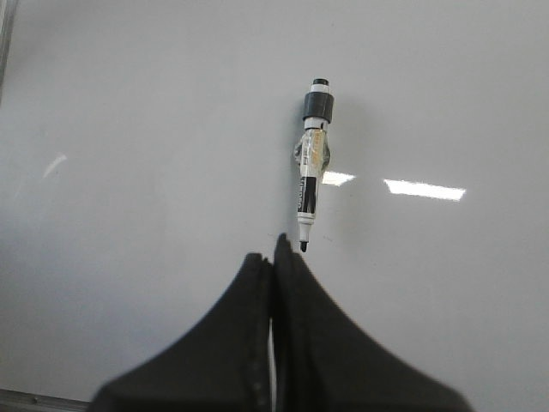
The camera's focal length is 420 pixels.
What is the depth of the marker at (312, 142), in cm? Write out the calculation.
True size: about 14.1 cm
Opposite edges: (305, 250), (317, 79)
Apparent size = sqrt((317 - 305)^2 + (250 - 79)^2) = 171 px
Depth = focal length * true size / apparent size = 420 * 14.1 / 171 = 34.6 cm
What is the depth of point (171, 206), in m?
0.369
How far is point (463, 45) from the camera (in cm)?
36.3
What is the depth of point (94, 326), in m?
0.366
